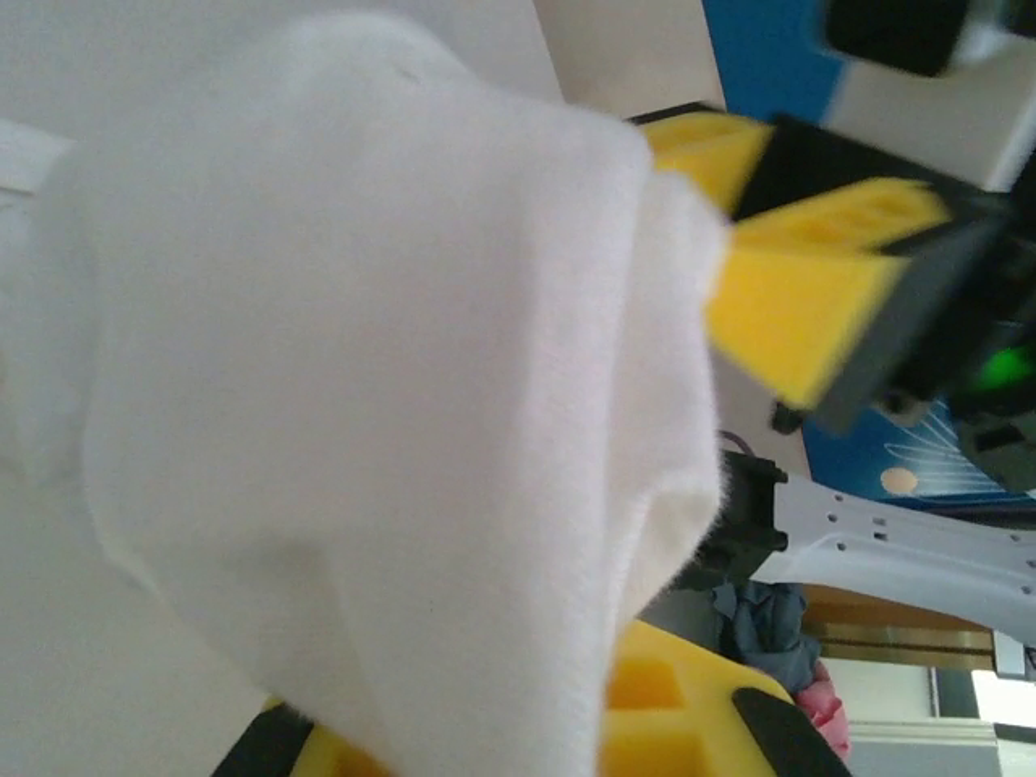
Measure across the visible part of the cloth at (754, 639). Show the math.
Real span ≈ 9.1 cm
Edge pixels: (721, 645), (799, 632)
Apparent span = √((799 - 721)² + (645 - 632)²) = 79 px
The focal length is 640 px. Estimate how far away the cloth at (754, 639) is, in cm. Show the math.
Depth = focal length · real span / apparent span = 640 · 9.1 / 79 = 73.7 cm
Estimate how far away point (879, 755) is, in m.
1.922
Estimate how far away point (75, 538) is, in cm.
20.9
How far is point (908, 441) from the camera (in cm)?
66.8
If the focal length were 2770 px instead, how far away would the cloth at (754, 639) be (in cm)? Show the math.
Depth = focal length · real span / apparent span = 2770 · 9.1 / 79 = 319.1 cm
